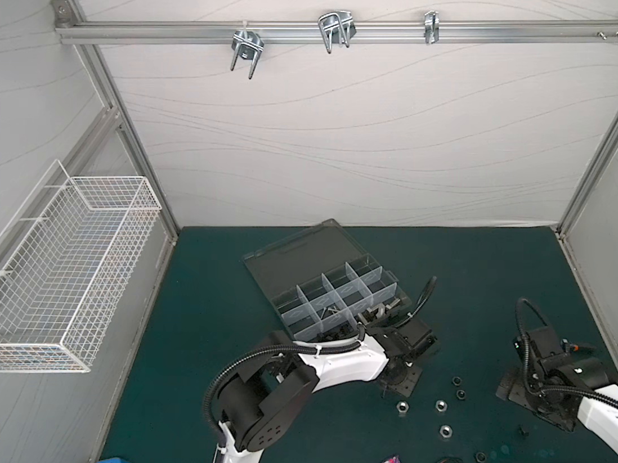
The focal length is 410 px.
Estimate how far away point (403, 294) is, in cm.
104.6
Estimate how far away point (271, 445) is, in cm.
52.3
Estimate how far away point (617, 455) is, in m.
0.527
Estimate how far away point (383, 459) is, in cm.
82.2
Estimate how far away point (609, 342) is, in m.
1.064
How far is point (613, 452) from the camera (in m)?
0.532
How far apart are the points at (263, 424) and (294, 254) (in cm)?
74.6
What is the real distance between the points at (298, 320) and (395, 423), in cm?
34.3
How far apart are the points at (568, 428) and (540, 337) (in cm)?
20.2
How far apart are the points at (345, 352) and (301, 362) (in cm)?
8.9
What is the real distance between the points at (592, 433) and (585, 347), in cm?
47.8
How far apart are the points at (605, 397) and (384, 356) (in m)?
0.303
